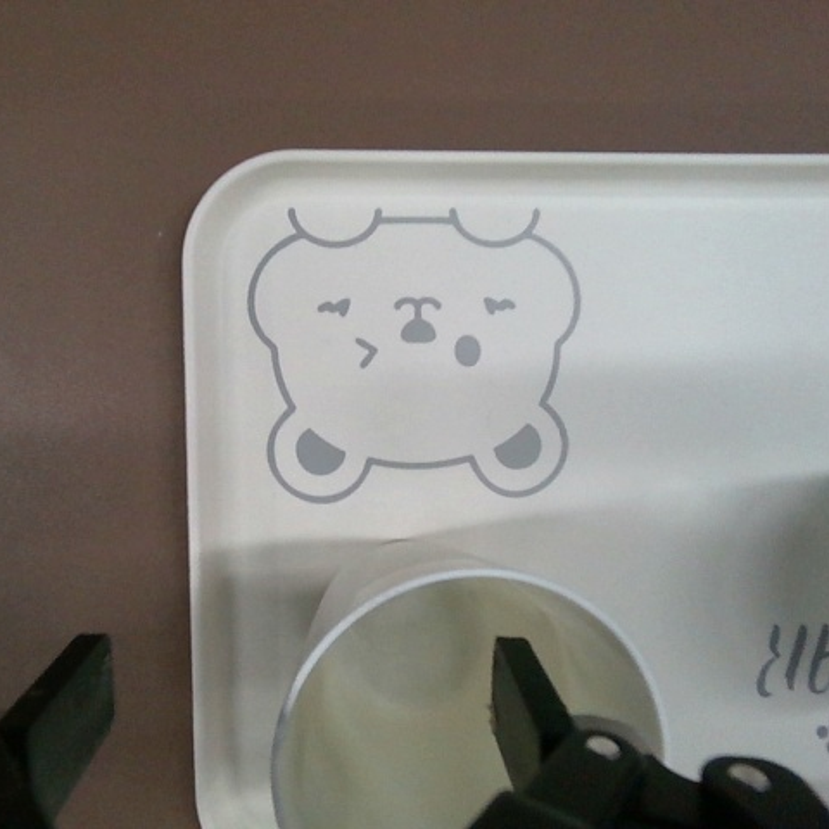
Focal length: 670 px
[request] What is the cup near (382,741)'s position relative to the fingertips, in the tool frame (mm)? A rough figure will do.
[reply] Estimate: 22 millimetres to the right, 37 millimetres down and 34 millimetres forward.
